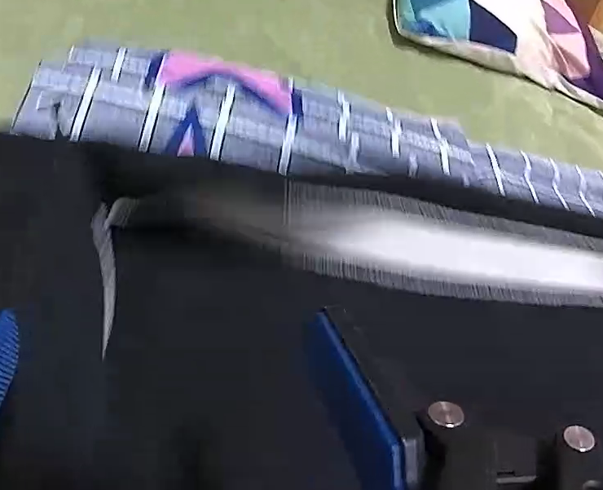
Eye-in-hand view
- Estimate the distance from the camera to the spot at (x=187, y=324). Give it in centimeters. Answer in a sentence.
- The depth of the spot at (x=187, y=324) is 22.4 centimeters.
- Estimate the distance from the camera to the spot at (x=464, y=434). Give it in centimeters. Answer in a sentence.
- The depth of the spot at (x=464, y=434) is 8.2 centimeters.
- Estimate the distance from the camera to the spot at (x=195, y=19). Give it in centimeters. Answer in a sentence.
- The depth of the spot at (x=195, y=19) is 41.7 centimeters.
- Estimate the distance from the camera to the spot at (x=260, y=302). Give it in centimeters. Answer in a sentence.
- The depth of the spot at (x=260, y=302) is 24.4 centimeters.
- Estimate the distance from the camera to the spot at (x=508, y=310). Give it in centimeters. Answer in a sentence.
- The depth of the spot at (x=508, y=310) is 29.7 centimeters.
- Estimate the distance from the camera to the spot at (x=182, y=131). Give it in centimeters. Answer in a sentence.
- The depth of the spot at (x=182, y=131) is 29.9 centimeters.
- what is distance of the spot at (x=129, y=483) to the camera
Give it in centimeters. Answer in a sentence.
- The distance from the camera to the spot at (x=129, y=483) comes out to 17.2 centimeters.
